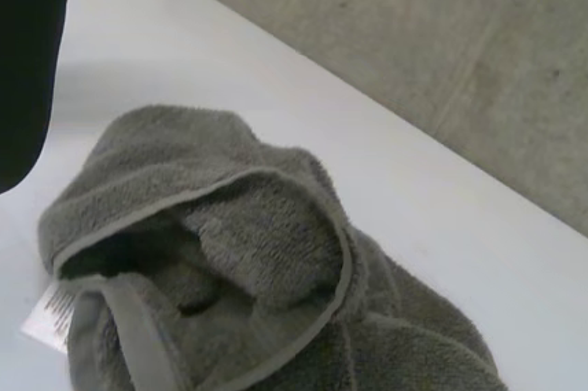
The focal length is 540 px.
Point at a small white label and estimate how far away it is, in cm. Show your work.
Location: (46, 325)
Opposite edges: (42, 341), (70, 289)
Apparent size = √((70 − 42)² + (341 − 289)²) = 59 px
True size ≈ 3.2 cm
Distance from the camera = focal length × true size ÷ apparent size = 540 × 3.2 ÷ 59 = 29.3 cm
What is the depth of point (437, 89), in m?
0.731
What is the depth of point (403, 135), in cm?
71.4
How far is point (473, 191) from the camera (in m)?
0.639
